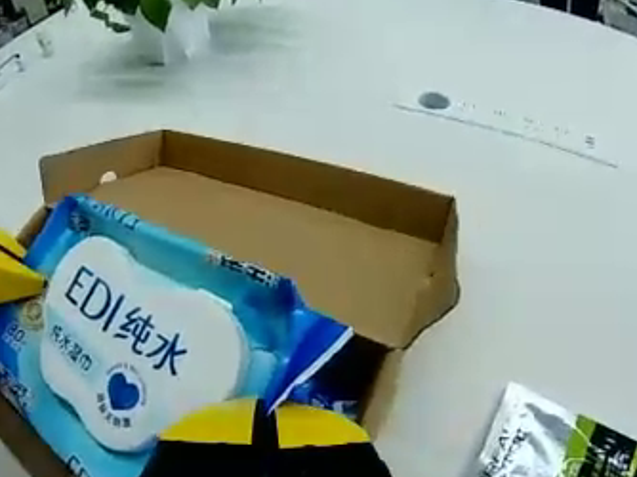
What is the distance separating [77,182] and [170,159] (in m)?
0.111

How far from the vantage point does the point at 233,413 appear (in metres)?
0.103

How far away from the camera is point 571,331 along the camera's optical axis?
10.60 inches

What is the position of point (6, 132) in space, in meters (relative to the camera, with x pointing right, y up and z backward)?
(-0.590, 0.202, -0.579)

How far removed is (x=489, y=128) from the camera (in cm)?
43.9

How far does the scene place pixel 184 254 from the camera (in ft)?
0.483

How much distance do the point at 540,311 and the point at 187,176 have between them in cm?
34.7

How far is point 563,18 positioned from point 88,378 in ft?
3.400

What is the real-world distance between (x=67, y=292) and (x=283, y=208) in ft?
0.685

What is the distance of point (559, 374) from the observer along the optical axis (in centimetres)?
24.9

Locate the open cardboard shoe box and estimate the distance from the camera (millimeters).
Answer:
[302, 222], 322 millimeters

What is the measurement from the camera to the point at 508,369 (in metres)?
0.259

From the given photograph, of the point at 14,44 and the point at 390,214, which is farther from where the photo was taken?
the point at 14,44

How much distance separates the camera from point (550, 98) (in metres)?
0.477

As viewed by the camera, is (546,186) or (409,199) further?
(546,186)

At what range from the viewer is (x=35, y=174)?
0.467 metres

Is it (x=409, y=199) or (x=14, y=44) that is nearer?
(x=409, y=199)

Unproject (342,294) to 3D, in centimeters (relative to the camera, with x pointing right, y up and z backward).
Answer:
(1.4, -3.2, -23.1)
